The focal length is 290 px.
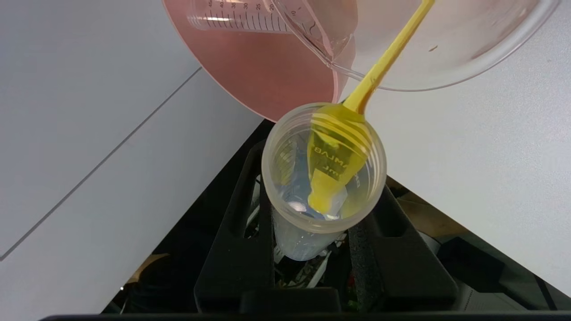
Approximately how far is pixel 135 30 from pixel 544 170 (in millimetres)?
376

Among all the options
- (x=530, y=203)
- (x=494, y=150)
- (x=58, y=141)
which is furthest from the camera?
(x=58, y=141)

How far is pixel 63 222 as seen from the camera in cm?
35.1

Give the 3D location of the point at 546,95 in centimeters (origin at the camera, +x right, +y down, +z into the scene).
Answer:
(16.2, -3.8, 17.5)

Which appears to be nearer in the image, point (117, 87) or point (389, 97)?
point (389, 97)

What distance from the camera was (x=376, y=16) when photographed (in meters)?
0.208

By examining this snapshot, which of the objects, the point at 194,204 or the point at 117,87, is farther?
the point at 194,204

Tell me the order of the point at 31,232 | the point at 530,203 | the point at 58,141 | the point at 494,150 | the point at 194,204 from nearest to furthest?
the point at 494,150
the point at 530,203
the point at 58,141
the point at 31,232
the point at 194,204

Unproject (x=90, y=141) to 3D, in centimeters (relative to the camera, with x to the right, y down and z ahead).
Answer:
(-21.3, -1.8, 31.7)

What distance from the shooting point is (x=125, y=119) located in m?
0.343

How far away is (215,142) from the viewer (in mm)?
610

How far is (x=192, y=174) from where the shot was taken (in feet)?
1.961

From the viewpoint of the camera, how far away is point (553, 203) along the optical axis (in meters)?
0.236

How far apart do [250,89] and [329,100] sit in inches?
3.31

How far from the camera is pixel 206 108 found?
1.615ft

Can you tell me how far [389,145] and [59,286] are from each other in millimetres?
504

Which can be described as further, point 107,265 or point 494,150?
point 107,265

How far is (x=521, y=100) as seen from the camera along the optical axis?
7.37 inches

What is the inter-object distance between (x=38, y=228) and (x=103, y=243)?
145 mm

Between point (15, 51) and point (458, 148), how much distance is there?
1.182 ft

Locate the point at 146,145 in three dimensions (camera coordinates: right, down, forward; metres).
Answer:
(-0.193, -0.019, 0.407)

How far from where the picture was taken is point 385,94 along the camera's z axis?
0.260m

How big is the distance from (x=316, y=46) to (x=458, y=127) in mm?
183
